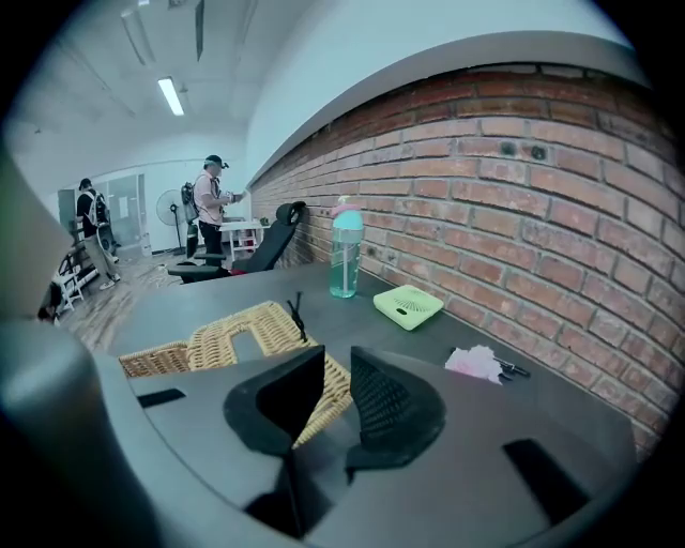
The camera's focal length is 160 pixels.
Input: Can you tell how far the point seen at (231, 336) is from the camera?
Output: ~28.1 cm
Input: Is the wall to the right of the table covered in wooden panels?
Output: No, the wall is made of brick.
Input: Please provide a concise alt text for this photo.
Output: A wide-angle gripper view shows a woven item, a bottle and a green object on a dark table, with people standing in the background.
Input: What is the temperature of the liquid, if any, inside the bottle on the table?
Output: The photo cannot show that.
